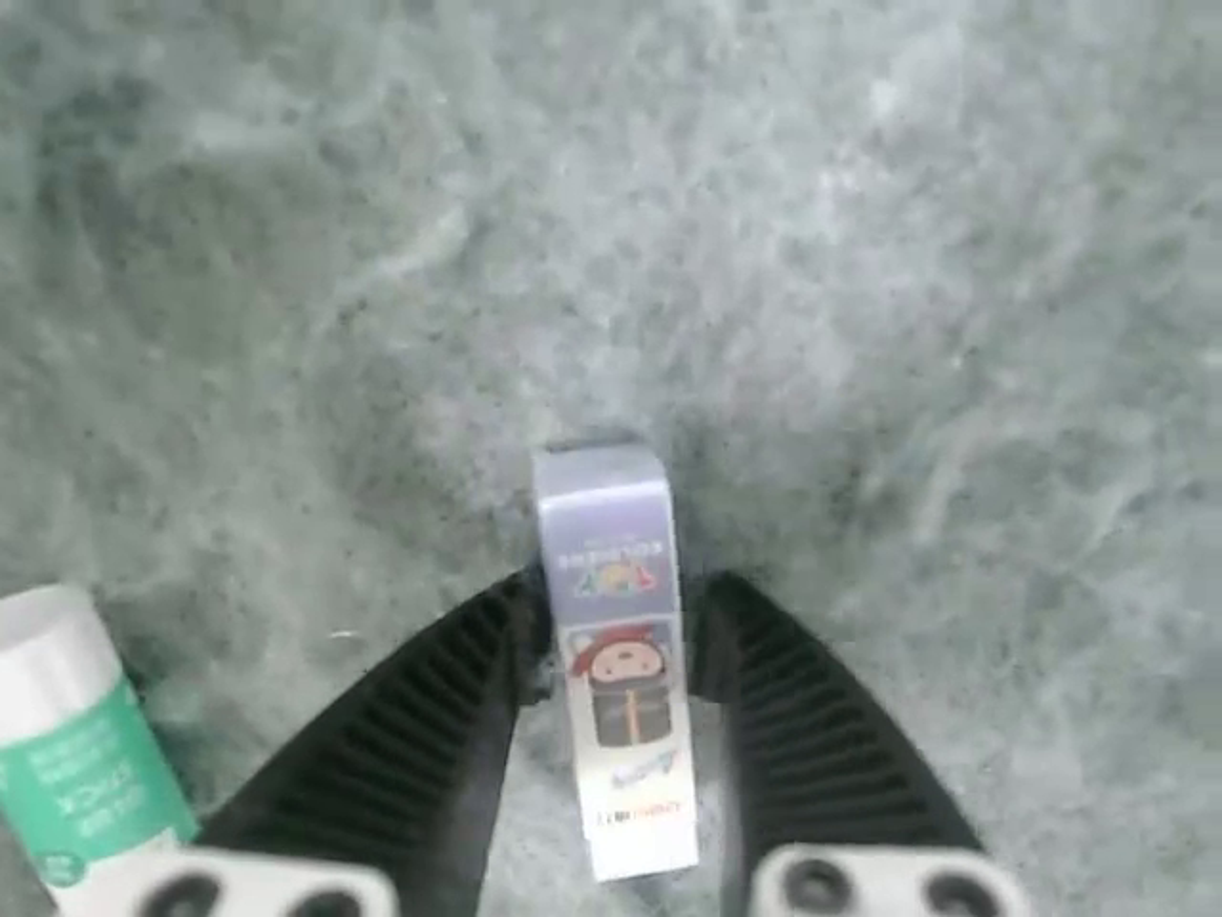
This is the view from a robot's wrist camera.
What's the distance to the grey counter at (917, 230) from the camera position? Tell me briefly. The distance from the camera to the grey counter at (917, 230) is 10.7 cm.
Measure the width of the eraser at (608, 554) from the image. Tell me briefly. The breadth of the eraser at (608, 554) is about 1.7 cm.
Let me know the depth of the eraser at (608, 554). Tell me briefly. In camera coordinates, the eraser at (608, 554) has a depth of 11.2 cm.
